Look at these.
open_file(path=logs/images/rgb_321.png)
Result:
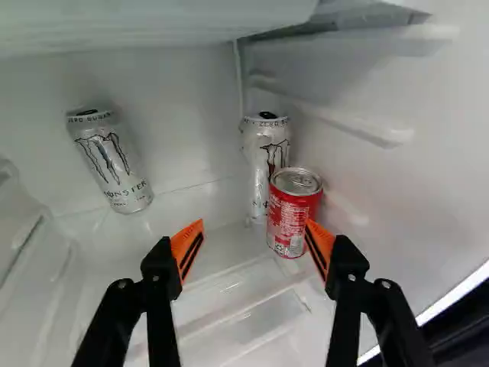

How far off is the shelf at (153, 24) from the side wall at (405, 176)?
approx. 185 millimeters
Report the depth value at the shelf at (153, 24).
approx. 88 millimeters
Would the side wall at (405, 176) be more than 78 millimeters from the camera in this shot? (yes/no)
yes
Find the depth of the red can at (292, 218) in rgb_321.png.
approx. 185 millimeters
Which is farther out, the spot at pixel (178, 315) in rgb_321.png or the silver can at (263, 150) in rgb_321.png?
the spot at pixel (178, 315) in rgb_321.png
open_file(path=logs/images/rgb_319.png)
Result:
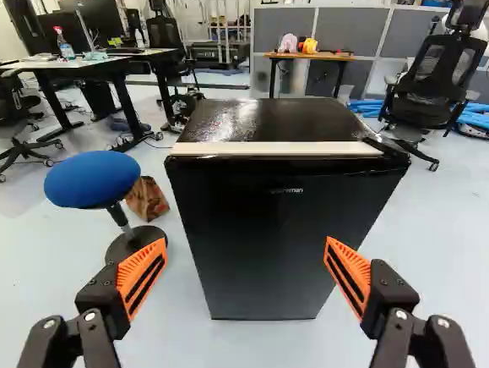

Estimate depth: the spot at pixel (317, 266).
approx. 583 millimeters
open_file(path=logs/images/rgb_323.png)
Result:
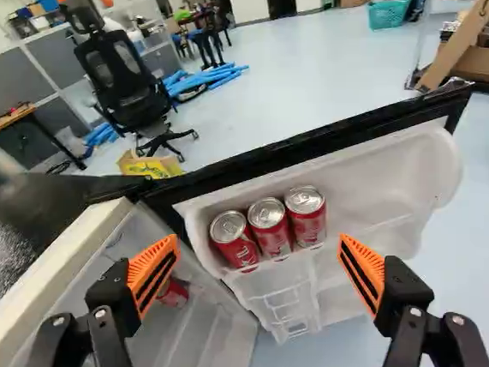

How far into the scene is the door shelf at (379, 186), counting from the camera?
approx. 315 millimeters
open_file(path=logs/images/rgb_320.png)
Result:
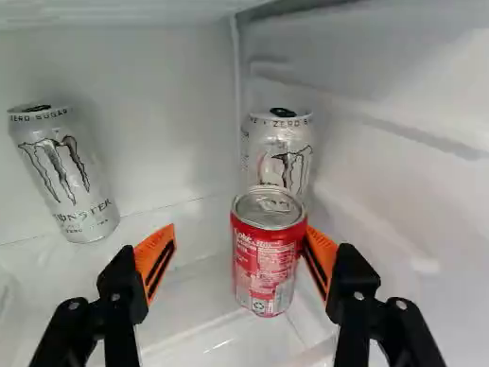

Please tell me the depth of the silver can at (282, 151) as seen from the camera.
approx. 178 millimeters
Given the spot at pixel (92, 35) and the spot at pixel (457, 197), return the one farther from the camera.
the spot at pixel (92, 35)
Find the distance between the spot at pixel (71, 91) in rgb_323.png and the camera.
approx. 2488 millimeters
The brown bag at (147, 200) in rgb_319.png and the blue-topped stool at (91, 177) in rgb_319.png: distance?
approx. 561 millimeters
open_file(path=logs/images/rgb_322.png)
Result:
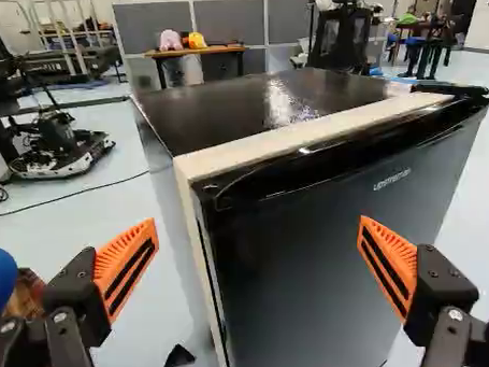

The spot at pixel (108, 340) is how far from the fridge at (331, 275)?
approx. 900 millimeters
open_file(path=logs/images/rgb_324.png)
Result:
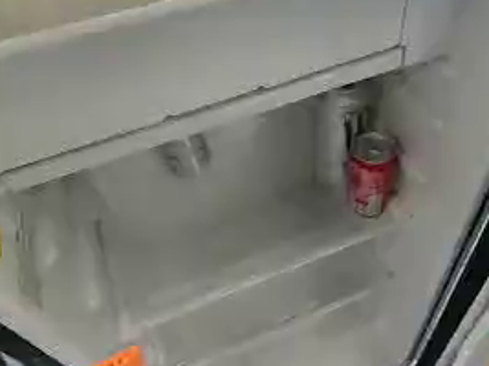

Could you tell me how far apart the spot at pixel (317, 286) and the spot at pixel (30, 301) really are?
approx. 471 millimeters
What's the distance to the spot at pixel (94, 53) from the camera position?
approx. 295 millimeters
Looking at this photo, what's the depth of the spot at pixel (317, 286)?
approx. 707 millimeters
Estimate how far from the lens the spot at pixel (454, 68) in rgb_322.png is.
approx. 4459 millimeters
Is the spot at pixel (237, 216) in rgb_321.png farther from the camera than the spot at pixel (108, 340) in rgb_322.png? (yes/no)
no
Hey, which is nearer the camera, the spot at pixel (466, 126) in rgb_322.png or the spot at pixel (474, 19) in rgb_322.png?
the spot at pixel (466, 126) in rgb_322.png
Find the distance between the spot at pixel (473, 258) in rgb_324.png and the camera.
approx. 478 millimeters
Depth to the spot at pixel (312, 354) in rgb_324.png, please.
approx. 833 millimeters
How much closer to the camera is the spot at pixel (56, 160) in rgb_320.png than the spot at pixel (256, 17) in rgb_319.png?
2557 millimeters
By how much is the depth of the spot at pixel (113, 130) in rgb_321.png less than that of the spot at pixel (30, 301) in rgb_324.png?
101 millimeters
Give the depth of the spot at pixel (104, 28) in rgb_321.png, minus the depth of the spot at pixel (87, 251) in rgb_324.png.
-434 millimeters
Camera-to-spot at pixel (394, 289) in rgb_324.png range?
approx. 702 millimeters
